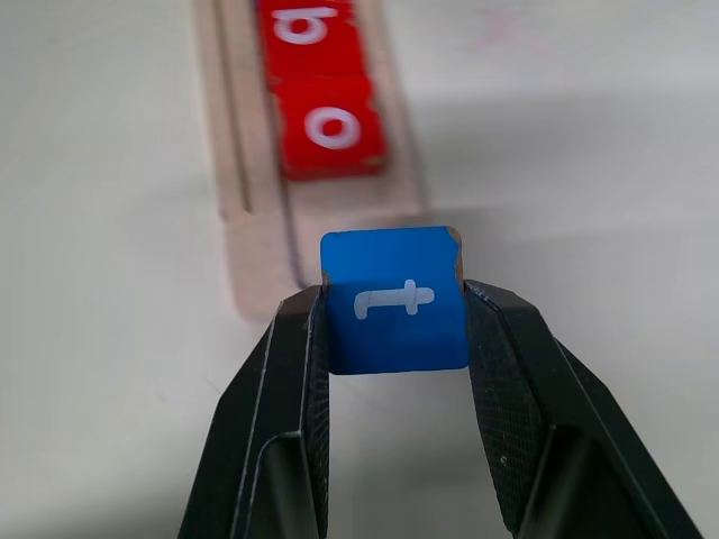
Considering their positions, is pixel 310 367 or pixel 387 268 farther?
pixel 387 268

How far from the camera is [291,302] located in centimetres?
8.8

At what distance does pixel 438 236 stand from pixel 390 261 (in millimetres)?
13

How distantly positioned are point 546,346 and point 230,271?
0.384 ft

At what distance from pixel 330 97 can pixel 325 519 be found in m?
0.136

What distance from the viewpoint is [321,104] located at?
6.30 inches

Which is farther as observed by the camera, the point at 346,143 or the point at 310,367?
the point at 346,143

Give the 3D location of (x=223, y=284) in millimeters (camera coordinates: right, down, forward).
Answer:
(-47, 6, 158)

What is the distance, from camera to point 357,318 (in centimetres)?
9.6

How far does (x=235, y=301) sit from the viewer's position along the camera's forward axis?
0.157 m

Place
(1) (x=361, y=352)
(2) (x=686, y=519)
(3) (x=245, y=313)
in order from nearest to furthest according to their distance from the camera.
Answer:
(2) (x=686, y=519)
(1) (x=361, y=352)
(3) (x=245, y=313)

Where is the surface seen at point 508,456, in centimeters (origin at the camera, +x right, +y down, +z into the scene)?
(2.5, 3.1, 7.2)

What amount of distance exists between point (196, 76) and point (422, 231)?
0.408ft

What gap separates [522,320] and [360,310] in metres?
0.035

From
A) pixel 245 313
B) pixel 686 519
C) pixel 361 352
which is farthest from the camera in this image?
pixel 245 313

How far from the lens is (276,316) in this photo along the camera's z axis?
0.080m

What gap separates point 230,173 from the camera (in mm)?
163

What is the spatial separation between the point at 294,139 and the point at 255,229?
35 mm

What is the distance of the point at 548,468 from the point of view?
6.2 centimetres

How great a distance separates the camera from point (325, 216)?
6.36 inches

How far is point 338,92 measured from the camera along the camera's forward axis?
6.34 inches

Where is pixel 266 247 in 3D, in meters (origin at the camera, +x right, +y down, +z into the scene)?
(-0.031, -0.008, 0.159)
